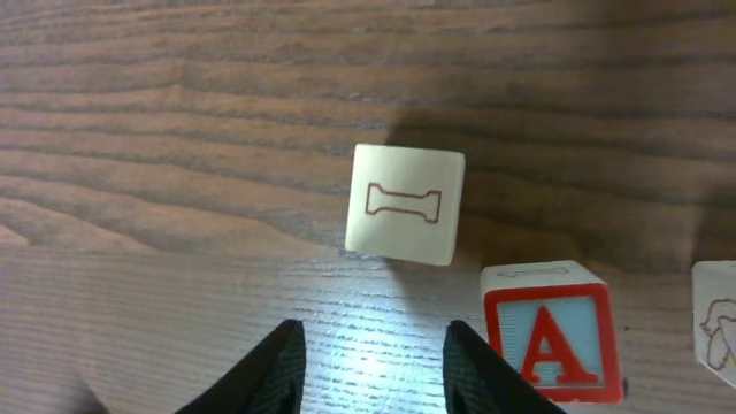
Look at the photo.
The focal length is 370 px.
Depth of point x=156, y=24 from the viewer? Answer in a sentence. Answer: Looking through the camera, point x=156, y=24 is about 15.5 cm away.
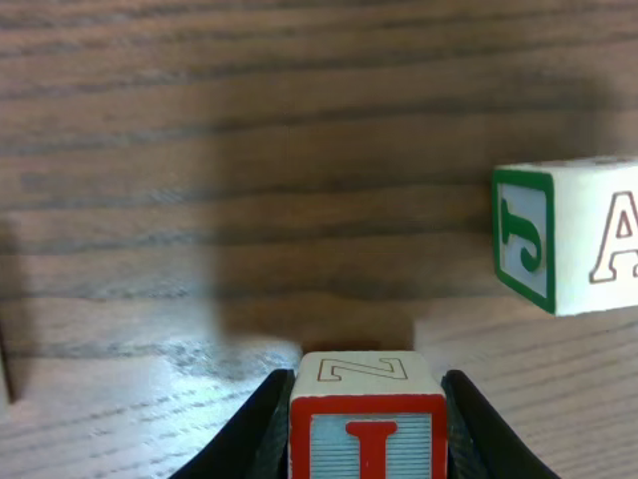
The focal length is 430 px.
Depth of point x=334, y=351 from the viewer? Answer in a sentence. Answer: Looking through the camera, point x=334, y=351 is about 10.9 cm away.
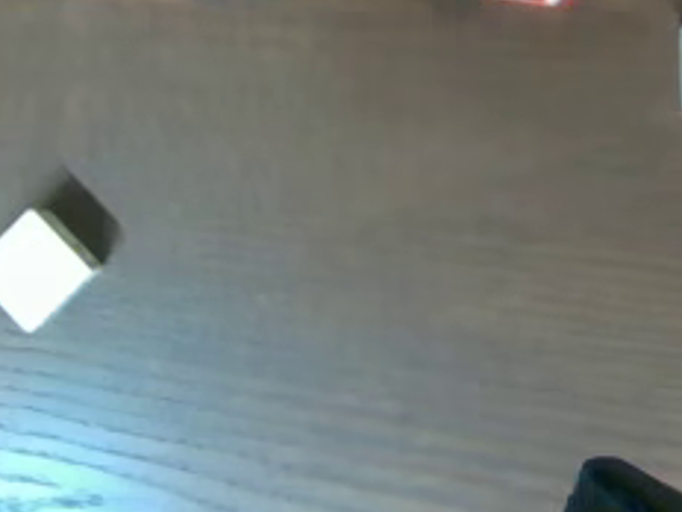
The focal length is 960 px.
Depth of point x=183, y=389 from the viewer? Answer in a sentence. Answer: Looking through the camera, point x=183, y=389 is about 34.3 cm away.
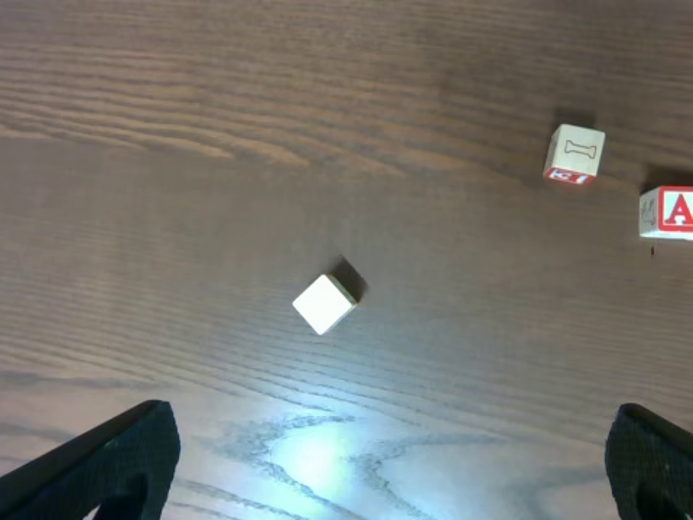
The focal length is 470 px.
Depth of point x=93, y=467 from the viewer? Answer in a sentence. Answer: Looking through the camera, point x=93, y=467 is about 7.4 cm away.
